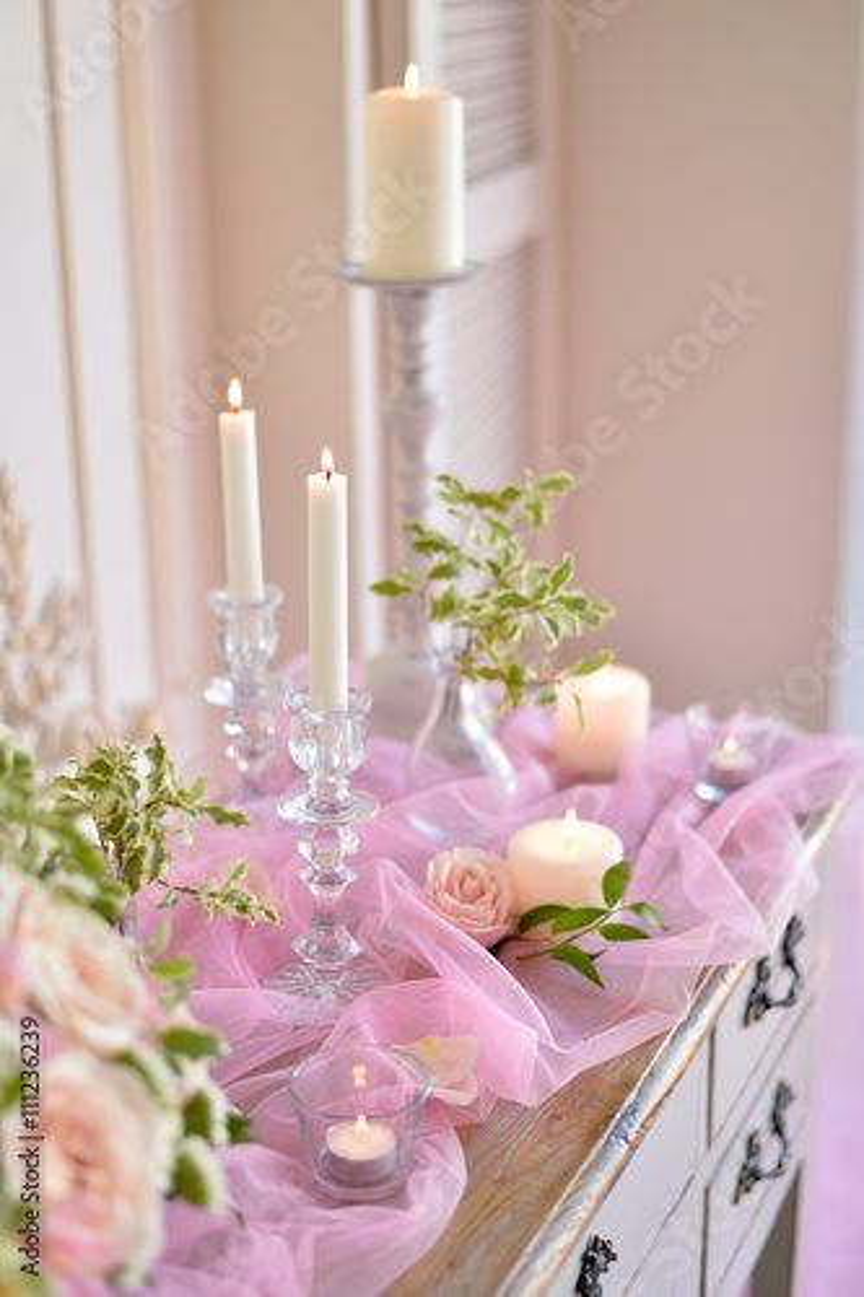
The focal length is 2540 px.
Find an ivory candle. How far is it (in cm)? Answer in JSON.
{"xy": [328, 587], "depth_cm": 137.5}
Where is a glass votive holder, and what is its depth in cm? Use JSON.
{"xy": [359, 1116], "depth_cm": 128.6}
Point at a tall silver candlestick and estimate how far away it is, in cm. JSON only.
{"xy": [408, 491], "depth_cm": 173.5}
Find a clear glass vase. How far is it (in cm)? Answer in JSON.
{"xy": [457, 769], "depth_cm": 161.8}
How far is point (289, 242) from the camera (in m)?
2.233
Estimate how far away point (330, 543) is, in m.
1.366
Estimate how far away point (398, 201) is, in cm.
162.6
